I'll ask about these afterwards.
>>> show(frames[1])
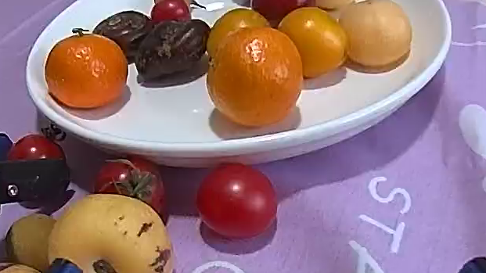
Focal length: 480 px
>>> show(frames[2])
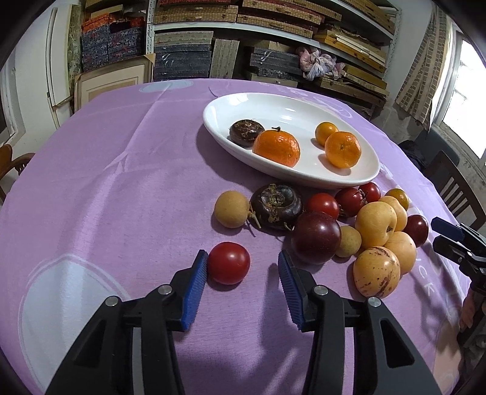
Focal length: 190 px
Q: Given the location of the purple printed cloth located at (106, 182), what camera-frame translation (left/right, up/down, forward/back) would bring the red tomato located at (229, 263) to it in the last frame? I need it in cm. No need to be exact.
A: Left 14 cm / up 6 cm / forward 6 cm.
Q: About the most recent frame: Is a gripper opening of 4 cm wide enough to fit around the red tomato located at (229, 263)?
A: Yes.
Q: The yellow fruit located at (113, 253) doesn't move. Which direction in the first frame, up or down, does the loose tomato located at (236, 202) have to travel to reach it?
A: Down.
